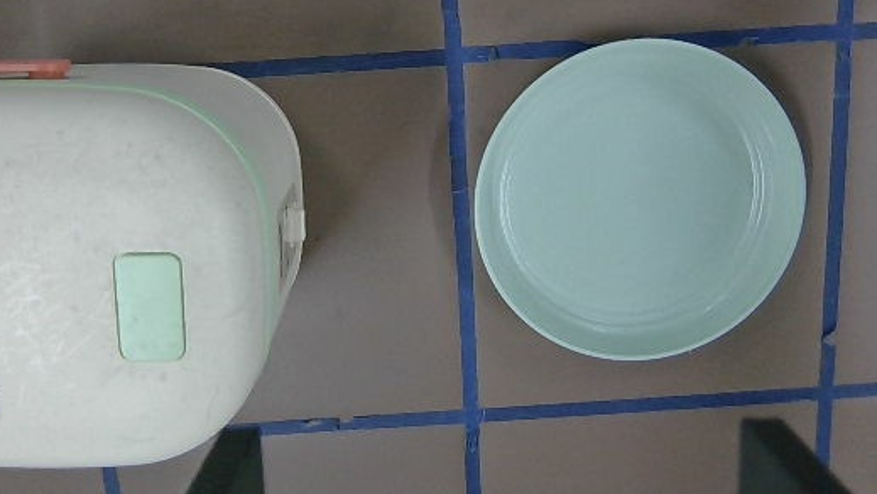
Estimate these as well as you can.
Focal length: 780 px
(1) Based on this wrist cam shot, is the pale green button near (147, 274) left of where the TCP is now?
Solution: Yes
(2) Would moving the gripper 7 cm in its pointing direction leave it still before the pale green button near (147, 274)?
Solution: Yes
